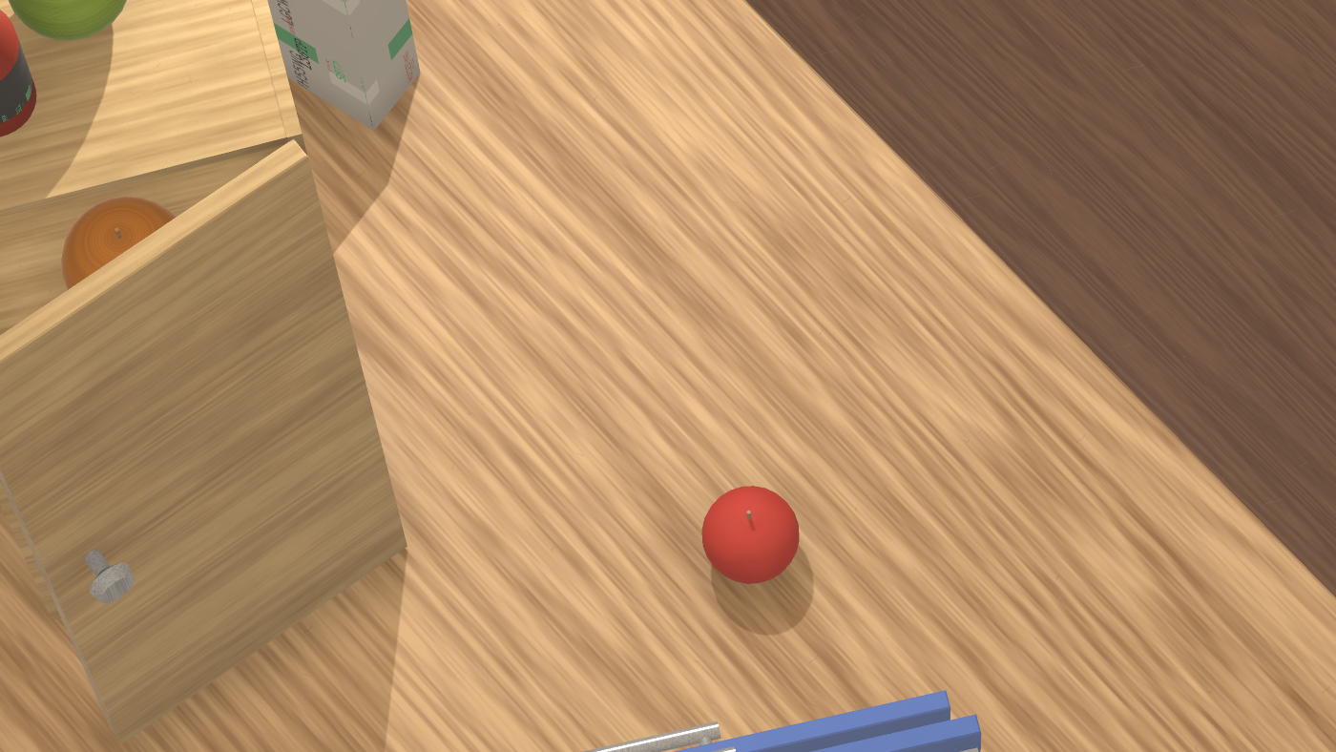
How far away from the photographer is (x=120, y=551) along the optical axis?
2963 mm

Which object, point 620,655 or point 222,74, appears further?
point 620,655

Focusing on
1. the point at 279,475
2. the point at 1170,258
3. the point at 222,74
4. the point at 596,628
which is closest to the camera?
the point at 222,74

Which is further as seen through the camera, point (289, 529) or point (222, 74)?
point (289, 529)

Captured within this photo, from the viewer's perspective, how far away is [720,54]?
3.381 m

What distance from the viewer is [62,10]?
2.702 m

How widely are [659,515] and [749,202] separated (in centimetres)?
23.3

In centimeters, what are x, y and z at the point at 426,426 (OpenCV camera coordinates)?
(-16.0, 3.3, 328.1)

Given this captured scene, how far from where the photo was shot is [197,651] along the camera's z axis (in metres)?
3.157

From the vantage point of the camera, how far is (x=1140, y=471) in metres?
3.245

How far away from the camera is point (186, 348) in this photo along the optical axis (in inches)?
110.46

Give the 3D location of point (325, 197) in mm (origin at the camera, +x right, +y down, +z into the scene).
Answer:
(-231, -121, 3352)

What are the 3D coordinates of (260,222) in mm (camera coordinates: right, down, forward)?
(-225, -84, 2741)

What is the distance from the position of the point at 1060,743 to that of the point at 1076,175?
3.352 feet

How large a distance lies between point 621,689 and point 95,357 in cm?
58.1

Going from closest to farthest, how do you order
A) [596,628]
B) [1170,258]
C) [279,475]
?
1. [279,475]
2. [596,628]
3. [1170,258]

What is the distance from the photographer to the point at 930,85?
13.609ft

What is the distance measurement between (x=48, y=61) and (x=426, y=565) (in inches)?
23.91

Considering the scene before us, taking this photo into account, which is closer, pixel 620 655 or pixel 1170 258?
pixel 620 655

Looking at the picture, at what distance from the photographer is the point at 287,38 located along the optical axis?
332.5 cm

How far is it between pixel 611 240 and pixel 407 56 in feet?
0.610

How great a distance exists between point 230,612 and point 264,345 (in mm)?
324

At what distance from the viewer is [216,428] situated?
2.914m
